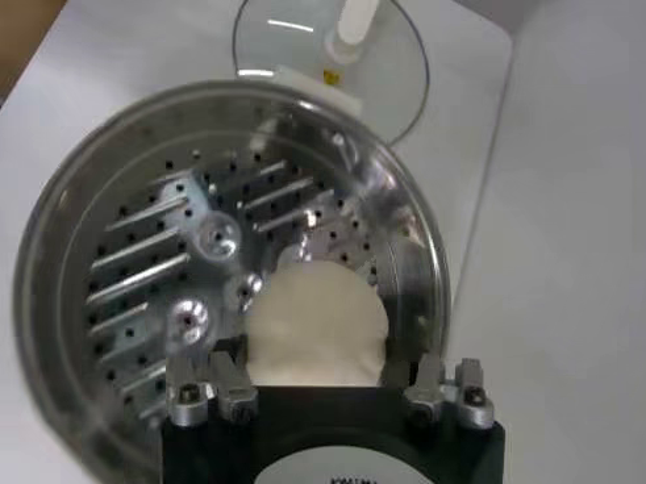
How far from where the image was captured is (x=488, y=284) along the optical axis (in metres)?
0.54

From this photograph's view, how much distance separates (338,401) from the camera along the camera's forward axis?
153 mm

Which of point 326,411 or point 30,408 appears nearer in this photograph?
point 326,411

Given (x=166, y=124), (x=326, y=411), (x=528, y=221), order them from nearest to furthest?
(x=326, y=411) < (x=166, y=124) < (x=528, y=221)

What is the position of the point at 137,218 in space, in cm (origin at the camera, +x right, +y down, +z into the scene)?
(-15.0, -1.9, 33.9)

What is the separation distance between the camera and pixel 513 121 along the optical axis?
635mm

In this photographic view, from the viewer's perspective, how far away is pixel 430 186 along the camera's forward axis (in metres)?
0.60

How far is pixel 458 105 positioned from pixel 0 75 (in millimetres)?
1222

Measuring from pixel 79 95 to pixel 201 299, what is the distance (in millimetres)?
322

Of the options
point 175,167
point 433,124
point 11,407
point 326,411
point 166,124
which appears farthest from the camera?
point 433,124

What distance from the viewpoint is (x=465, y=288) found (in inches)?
22.67

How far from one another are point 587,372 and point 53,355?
0.41 m

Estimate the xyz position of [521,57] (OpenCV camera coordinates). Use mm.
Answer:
(306, -286, 683)

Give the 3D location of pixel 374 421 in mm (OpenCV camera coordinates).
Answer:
(17, 60, 145)

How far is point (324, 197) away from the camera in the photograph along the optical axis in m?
0.39

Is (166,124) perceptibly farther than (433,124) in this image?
No

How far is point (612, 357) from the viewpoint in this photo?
1.164ft

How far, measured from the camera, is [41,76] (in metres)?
0.48

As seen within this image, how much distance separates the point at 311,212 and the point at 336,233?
2.9 centimetres

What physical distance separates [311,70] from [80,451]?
1.659 feet

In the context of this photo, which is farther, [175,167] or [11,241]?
[11,241]

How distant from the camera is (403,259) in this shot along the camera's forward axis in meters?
0.36

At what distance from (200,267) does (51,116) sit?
29.6 cm
